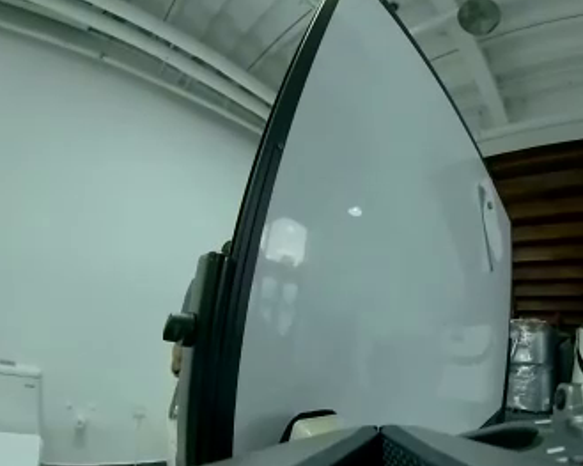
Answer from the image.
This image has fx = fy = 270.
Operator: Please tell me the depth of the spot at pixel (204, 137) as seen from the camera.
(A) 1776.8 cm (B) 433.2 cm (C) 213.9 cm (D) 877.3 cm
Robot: (C) 213.9 cm
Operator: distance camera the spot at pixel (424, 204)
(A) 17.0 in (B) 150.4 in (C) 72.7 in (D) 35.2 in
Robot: (A) 17.0 in
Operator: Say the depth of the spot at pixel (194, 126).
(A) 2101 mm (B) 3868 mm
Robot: (A) 2101 mm
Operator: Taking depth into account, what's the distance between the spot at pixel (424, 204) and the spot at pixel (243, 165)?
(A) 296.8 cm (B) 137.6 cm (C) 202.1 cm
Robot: (C) 202.1 cm
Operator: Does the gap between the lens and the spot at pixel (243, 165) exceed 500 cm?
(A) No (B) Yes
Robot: (A) No
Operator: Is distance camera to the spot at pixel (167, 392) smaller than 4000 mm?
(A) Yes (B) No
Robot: (A) Yes
